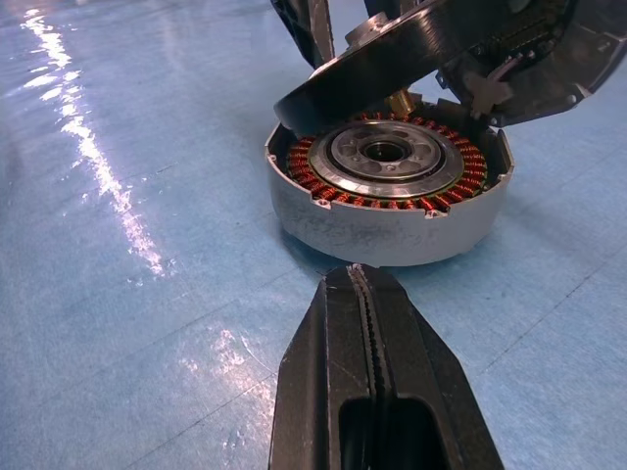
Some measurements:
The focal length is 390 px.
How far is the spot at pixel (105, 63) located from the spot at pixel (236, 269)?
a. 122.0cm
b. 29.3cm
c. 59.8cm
b. 29.3cm
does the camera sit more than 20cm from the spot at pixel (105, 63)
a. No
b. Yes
b. Yes
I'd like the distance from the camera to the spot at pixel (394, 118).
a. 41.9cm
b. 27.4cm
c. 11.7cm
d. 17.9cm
d. 17.9cm
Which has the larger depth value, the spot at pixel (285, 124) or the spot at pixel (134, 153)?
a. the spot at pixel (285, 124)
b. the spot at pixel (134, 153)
b. the spot at pixel (134, 153)
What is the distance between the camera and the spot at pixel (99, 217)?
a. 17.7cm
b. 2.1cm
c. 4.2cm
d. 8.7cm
a. 17.7cm
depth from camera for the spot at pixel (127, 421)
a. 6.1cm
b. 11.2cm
b. 11.2cm
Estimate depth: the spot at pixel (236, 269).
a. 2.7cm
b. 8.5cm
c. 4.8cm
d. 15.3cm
d. 15.3cm
